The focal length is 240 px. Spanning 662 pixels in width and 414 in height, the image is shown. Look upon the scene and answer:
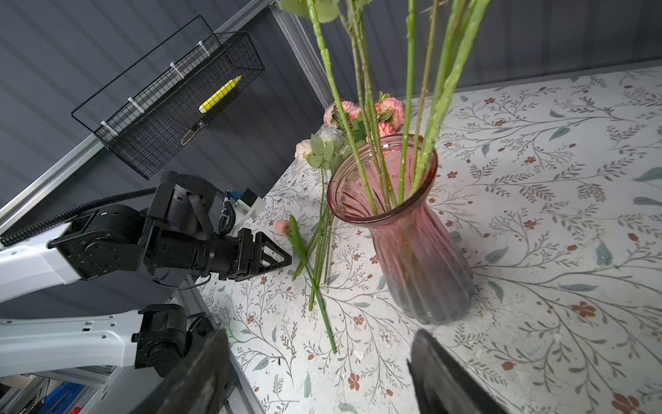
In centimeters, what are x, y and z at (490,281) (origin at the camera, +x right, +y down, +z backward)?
(20.1, 8.8, -32.0)

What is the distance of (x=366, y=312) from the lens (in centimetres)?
37.4

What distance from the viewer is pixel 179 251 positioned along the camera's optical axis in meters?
0.328

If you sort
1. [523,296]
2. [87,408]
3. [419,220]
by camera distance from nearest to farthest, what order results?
[419,220]
[523,296]
[87,408]

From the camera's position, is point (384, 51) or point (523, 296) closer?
point (523, 296)

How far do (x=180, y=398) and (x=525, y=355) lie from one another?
1.075 feet

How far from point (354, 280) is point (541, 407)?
24.4cm

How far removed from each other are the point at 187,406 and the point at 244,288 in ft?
1.713

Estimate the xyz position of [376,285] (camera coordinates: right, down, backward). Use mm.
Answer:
(71, 117, -391)

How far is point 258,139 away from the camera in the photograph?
773mm

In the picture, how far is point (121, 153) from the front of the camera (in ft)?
1.768

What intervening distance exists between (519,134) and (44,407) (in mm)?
1225

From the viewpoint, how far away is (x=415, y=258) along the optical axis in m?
0.241

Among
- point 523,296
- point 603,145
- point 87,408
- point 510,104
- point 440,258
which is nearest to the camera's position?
point 440,258

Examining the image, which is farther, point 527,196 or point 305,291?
point 305,291

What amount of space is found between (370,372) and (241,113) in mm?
692

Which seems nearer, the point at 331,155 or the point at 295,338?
the point at 295,338

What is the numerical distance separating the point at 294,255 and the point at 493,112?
484 millimetres

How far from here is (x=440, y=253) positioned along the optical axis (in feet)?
0.809

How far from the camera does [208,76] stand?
0.624m

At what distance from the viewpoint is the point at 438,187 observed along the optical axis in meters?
0.447

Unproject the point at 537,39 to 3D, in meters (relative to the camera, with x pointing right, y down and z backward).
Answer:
(0.384, -0.293, -0.472)

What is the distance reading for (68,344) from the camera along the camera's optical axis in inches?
12.53
